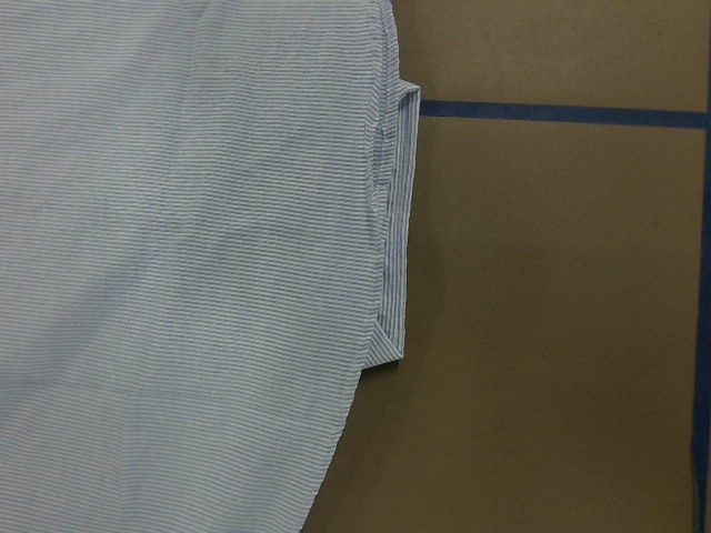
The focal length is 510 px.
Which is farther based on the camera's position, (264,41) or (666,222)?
(264,41)

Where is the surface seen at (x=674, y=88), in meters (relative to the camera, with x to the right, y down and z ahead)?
(0.187, -0.104, 0.300)

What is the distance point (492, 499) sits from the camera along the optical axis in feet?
0.956

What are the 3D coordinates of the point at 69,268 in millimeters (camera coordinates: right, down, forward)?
(-178, 2, 317)

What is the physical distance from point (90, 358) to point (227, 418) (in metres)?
0.092

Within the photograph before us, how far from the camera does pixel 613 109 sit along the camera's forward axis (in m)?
0.302

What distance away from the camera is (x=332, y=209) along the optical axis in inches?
12.06

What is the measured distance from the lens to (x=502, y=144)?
1.001 ft

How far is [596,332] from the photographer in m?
0.294

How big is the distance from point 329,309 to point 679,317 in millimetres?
199

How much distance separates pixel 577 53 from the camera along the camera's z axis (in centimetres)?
30.5

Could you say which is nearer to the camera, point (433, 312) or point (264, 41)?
point (433, 312)

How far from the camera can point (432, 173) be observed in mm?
308

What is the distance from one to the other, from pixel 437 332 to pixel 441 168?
98 mm

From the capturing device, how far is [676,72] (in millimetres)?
301

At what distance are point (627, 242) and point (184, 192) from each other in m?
0.264

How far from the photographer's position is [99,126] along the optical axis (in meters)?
0.325

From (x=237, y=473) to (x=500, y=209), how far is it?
21.8cm

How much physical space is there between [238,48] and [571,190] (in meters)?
0.222

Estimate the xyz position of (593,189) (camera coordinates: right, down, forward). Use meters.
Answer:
(0.138, -0.044, 0.299)

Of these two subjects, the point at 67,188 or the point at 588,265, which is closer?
the point at 588,265
